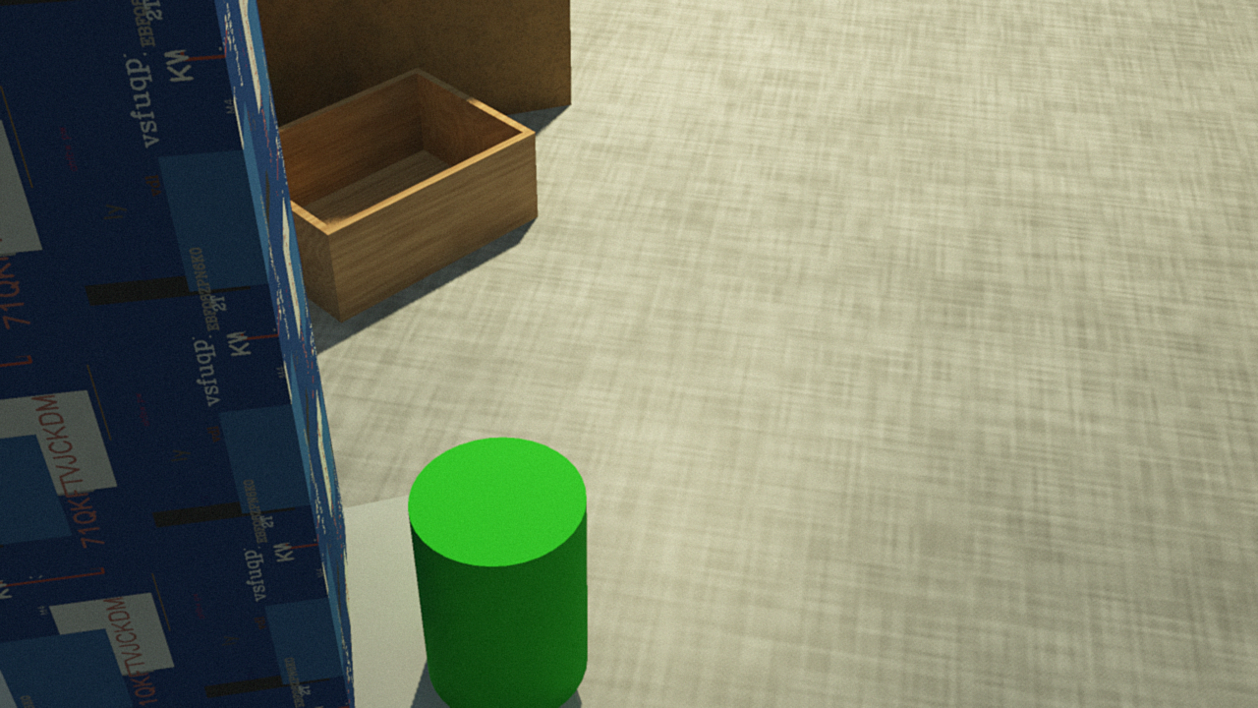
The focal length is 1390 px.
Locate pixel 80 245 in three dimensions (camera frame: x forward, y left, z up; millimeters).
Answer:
(216, 85, 17)

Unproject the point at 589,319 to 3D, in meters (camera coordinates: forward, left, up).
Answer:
(0.584, 0.017, 0.015)

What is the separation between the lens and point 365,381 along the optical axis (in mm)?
552

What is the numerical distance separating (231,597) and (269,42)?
0.427 meters

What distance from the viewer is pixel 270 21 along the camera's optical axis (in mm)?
637

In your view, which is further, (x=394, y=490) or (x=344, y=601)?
(x=394, y=490)

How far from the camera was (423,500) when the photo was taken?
11.68 inches

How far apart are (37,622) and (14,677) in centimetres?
1.7

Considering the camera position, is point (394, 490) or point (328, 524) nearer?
point (328, 524)

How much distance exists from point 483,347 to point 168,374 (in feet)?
1.097

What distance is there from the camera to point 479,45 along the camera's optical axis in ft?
2.234

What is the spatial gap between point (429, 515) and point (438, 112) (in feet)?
1.288

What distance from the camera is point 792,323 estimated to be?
584mm

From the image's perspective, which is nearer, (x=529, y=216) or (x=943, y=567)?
(x=943, y=567)

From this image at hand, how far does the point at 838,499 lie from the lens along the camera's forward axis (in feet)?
1.661

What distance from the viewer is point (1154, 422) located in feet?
1.773

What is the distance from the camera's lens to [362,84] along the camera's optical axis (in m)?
0.672
